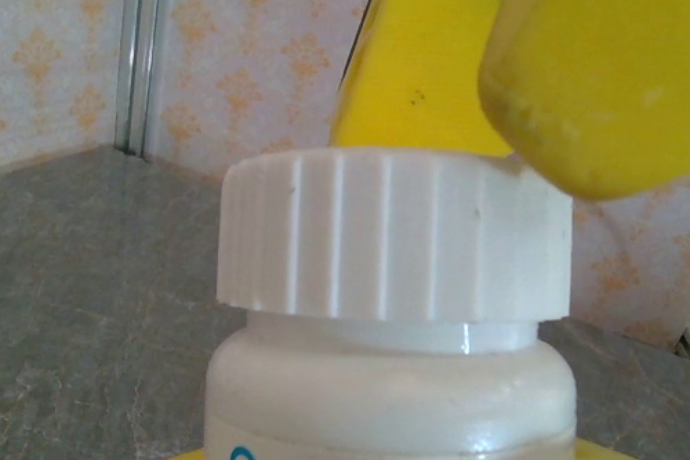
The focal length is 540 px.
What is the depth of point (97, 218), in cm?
48.4
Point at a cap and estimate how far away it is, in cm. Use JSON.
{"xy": [355, 234], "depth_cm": 4.7}
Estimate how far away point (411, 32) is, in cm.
10.8
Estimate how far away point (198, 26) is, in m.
0.638
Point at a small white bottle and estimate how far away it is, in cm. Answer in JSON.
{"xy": [389, 424], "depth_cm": 4.6}
